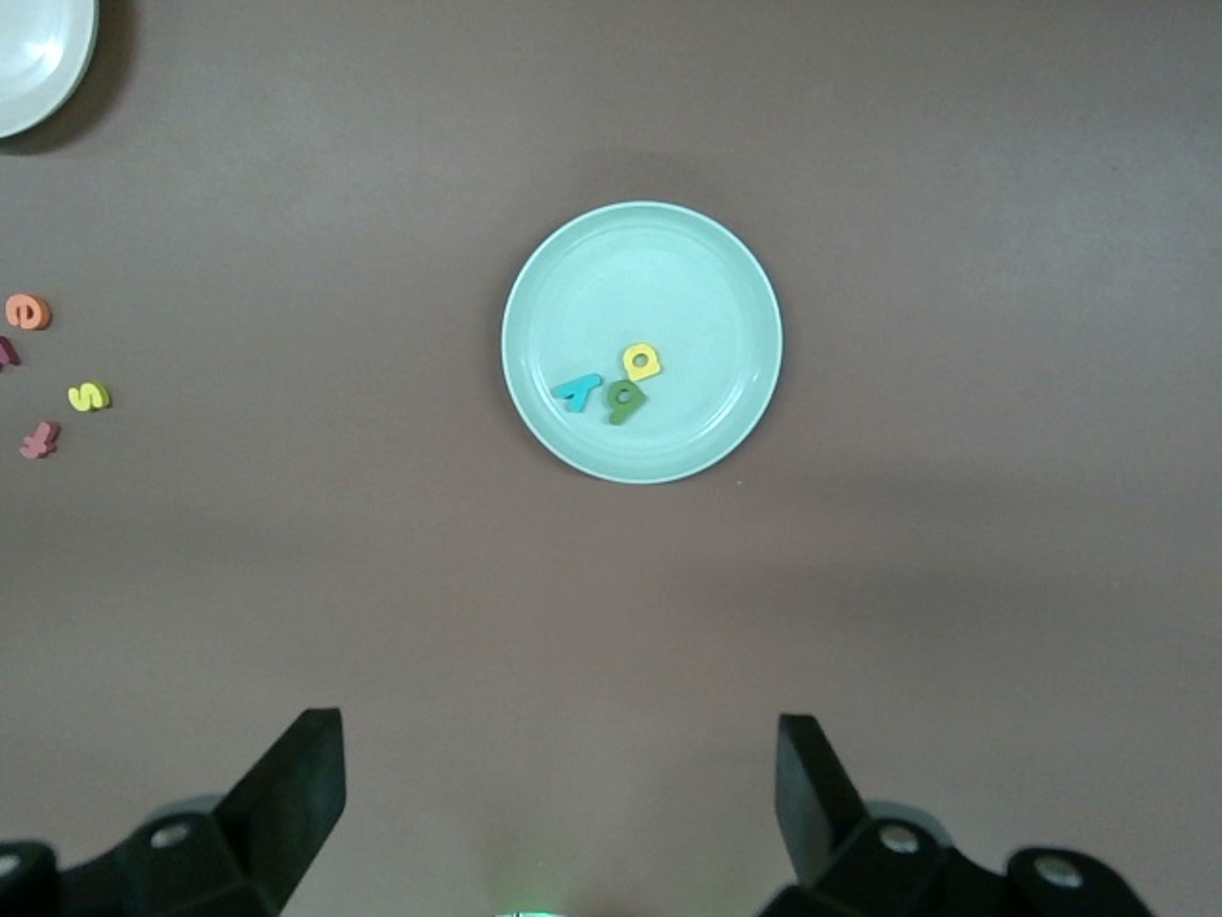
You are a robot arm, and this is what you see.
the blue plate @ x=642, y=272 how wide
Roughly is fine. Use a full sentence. The blue plate @ x=642, y=272 is approximately 20cm in width.
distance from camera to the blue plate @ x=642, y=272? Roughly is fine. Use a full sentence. Along the camera's viewing axis, the blue plate @ x=642, y=272 is 53cm out.
